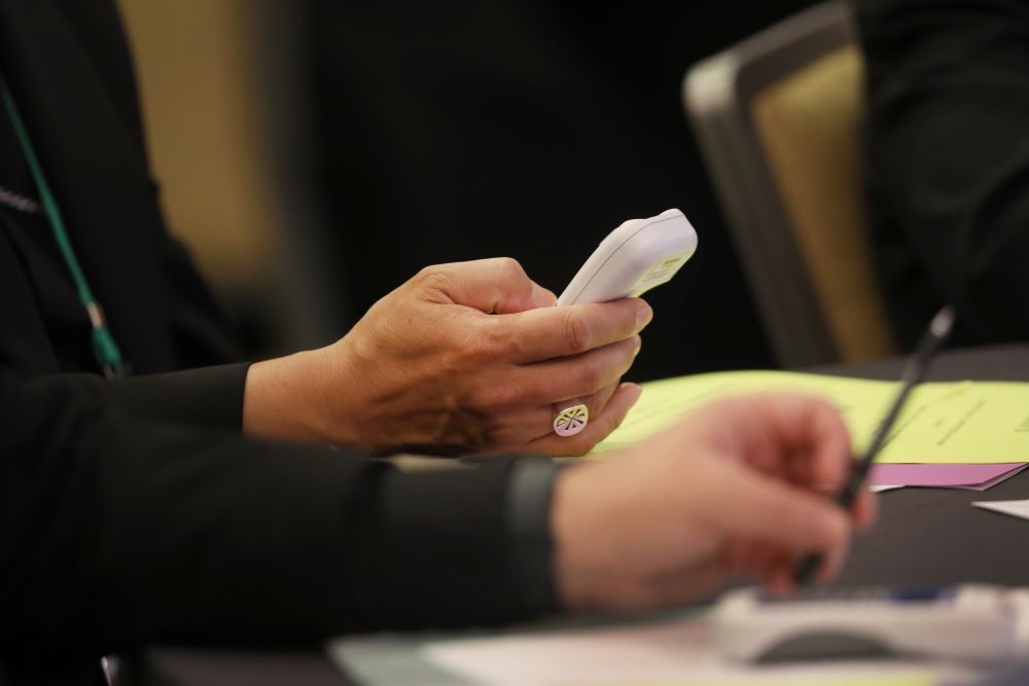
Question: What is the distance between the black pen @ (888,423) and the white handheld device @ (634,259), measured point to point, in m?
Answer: 0.170 m

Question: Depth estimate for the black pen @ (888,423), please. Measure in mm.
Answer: 686 mm

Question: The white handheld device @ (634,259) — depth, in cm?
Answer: 82.3 cm

